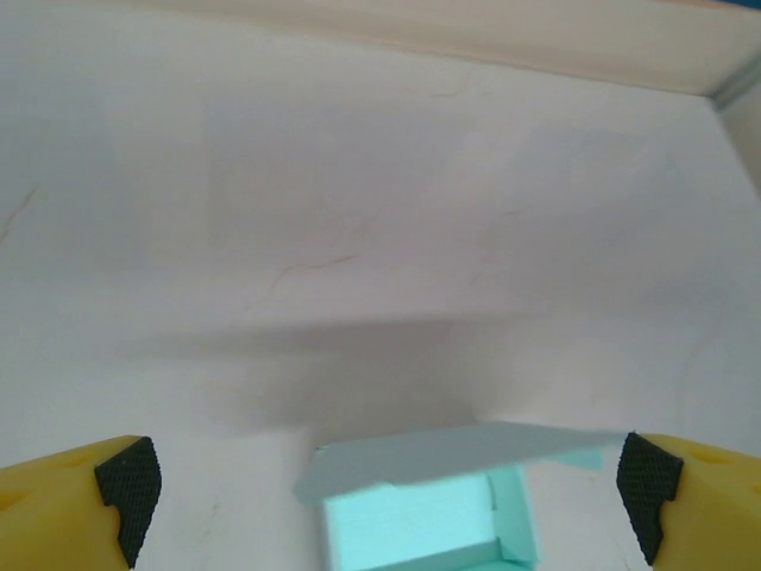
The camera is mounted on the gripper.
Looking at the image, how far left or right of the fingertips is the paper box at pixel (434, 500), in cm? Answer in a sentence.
Centering the tool tip on the paper box at pixel (434, 500) calls for a sideways translation of 4.0 centimeters right.
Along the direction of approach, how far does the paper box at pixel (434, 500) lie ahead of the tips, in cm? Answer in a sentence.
In the gripper's forward direction, the gap from the tips to the paper box at pixel (434, 500) measures 19.2 centimeters.
